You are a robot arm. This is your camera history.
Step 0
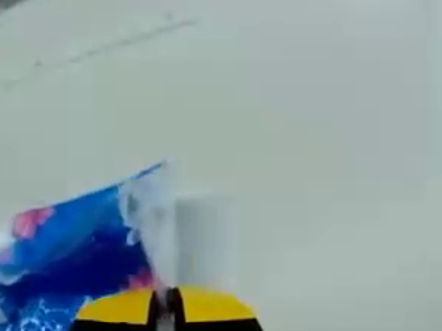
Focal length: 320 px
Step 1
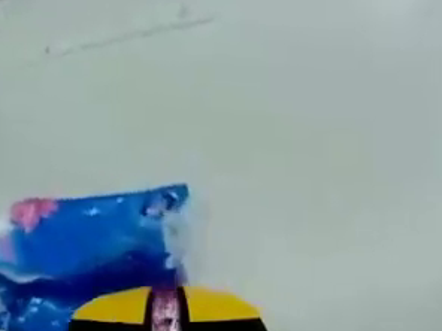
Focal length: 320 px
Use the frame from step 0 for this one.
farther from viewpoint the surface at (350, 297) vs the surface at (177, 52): the surface at (177, 52)
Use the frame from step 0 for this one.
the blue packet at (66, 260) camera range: 146 mm
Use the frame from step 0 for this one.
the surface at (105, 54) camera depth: 341 mm
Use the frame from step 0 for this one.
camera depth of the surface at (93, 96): 290 mm
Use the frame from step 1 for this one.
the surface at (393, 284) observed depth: 144 mm
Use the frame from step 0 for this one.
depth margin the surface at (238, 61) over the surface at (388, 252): 124 mm
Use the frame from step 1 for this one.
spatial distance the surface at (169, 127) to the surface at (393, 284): 188 mm
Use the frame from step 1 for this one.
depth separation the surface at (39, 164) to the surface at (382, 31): 49 mm
